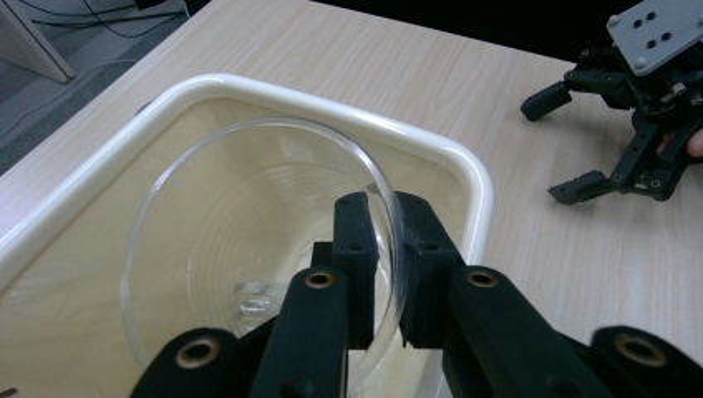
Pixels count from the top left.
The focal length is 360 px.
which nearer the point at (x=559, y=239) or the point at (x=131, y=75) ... The point at (x=559, y=239)
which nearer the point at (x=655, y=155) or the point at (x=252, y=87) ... The point at (x=252, y=87)
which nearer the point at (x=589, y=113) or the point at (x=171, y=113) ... The point at (x=171, y=113)
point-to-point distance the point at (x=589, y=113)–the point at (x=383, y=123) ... 31.3 centimeters
